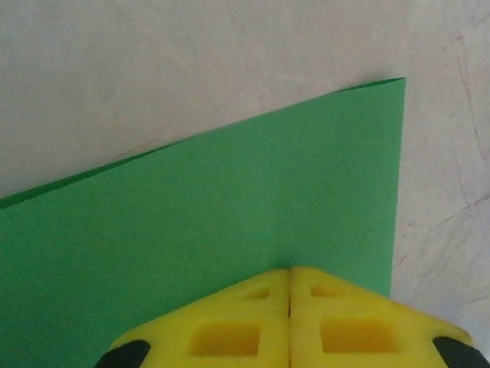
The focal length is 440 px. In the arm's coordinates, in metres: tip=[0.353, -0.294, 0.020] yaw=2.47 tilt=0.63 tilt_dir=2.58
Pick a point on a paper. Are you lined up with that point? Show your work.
Paper: at (44, 272)
Going straight down, the gripper lands at: (286, 290)
Offset right in the image ≈ -0.041 m
Offset up in the image ≈ 0.026 m
Image right, in the arm's axes = (cos(yaw), sin(yaw)) = (cos(2.47), sin(2.47)) = (-0.783, 0.622)
Image up, in the arm's axes = (-sin(yaw), cos(yaw)) = (-0.622, -0.783)
Move = offset right × image right + offset up × image up = -0.041 × (-0.783, 0.622) + 0.026 × (-0.622, -0.783) = (0.016, -0.046) m
Goal = tip + move = (0.353, -0.294) + (0.016, -0.046) = (0.369, -0.340) m
Distance to move = √(0.016² + (-0.046)²) = 0.049 m
Lined up (within 0.02 m)? 0.049 ≥ 0.02, so no
